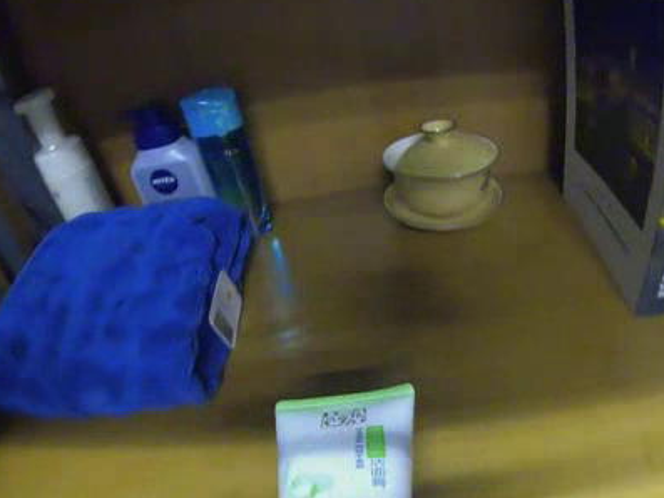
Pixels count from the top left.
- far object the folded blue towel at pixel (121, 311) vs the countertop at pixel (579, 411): The folded blue towel
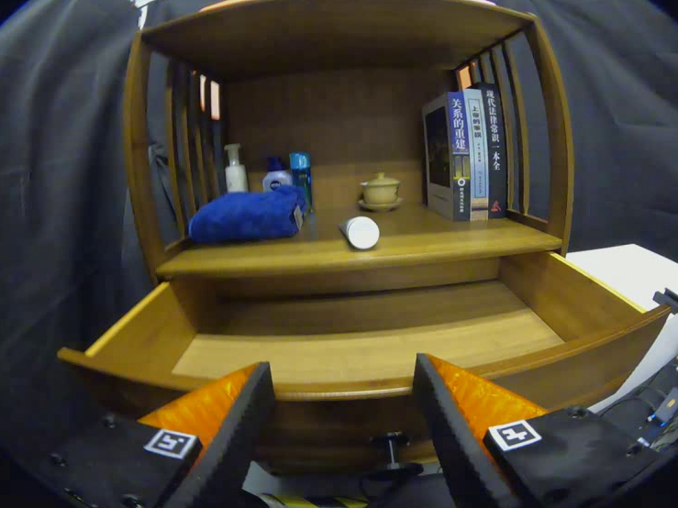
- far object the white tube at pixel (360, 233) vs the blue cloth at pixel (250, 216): The blue cloth
